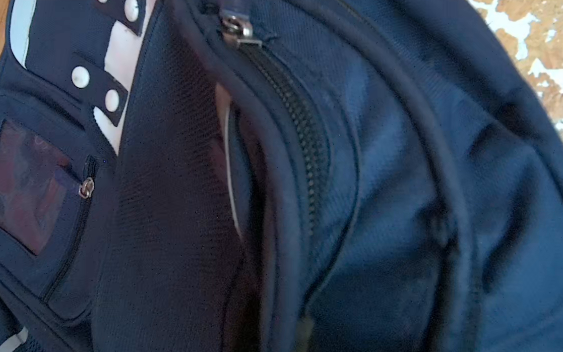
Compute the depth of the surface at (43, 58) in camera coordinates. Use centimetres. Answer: 23.8 cm
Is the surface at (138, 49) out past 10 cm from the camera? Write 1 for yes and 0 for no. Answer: 1
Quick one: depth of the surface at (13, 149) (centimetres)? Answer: 26.1 cm
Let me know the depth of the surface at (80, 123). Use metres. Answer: 0.227 m
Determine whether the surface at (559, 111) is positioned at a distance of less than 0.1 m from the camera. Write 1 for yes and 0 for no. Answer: 0
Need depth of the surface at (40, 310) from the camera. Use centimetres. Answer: 25.2 cm
